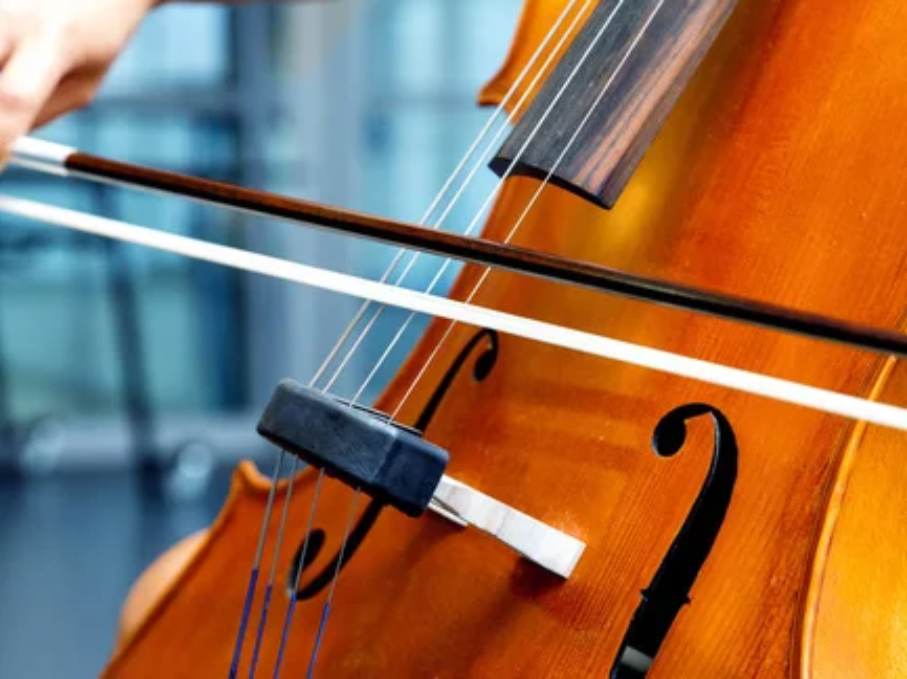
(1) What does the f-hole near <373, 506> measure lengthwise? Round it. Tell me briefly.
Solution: Around 13 cm long.
